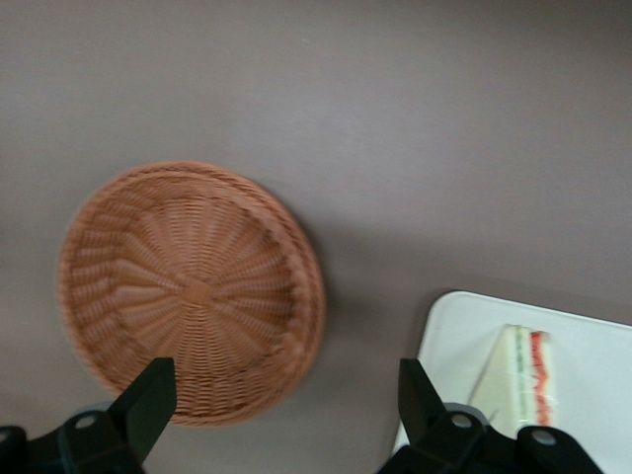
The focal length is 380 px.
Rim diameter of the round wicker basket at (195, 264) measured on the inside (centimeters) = 27
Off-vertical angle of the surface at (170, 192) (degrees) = 32
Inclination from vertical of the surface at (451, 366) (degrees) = 90
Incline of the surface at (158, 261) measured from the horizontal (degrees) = 5
